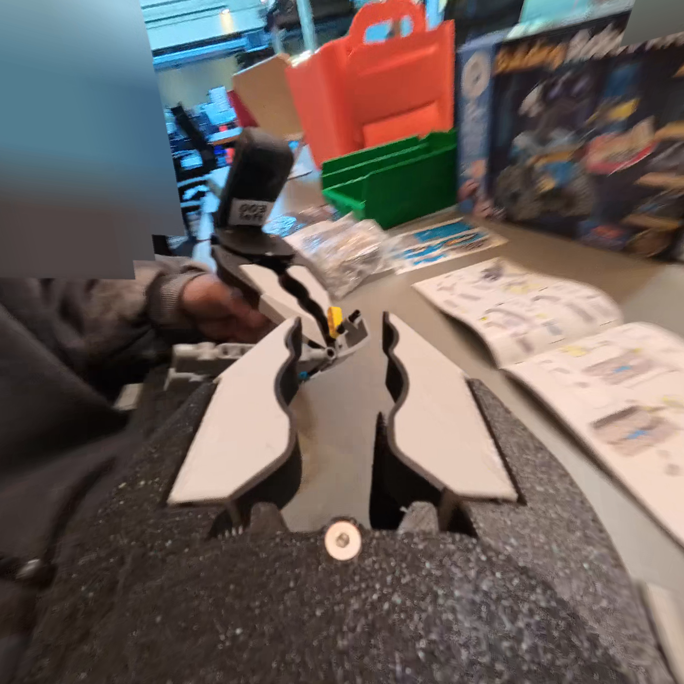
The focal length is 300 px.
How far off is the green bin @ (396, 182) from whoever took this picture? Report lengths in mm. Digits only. 519
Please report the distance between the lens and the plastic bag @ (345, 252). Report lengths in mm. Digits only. 420
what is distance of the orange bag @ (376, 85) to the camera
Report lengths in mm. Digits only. 631
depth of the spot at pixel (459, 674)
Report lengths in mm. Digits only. 37
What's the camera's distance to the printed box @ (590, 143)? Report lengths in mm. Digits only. 346
